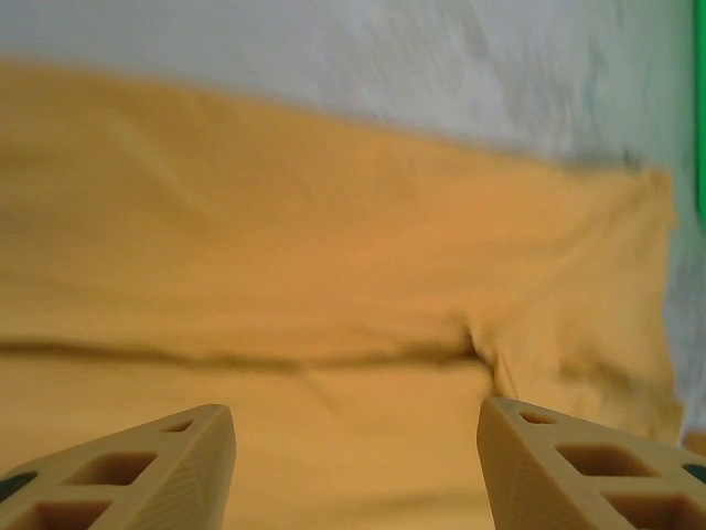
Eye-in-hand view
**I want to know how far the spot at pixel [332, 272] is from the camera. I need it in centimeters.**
Roughly 21.0 centimeters

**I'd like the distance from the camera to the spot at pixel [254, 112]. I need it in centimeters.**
Roughly 20.0 centimeters

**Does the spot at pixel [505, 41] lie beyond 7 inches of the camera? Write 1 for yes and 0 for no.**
1

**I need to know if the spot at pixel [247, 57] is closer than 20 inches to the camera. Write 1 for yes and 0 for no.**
1

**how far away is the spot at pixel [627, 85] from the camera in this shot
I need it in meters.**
Roughly 0.370 meters

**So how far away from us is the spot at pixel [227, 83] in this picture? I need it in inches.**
Roughly 7.6 inches

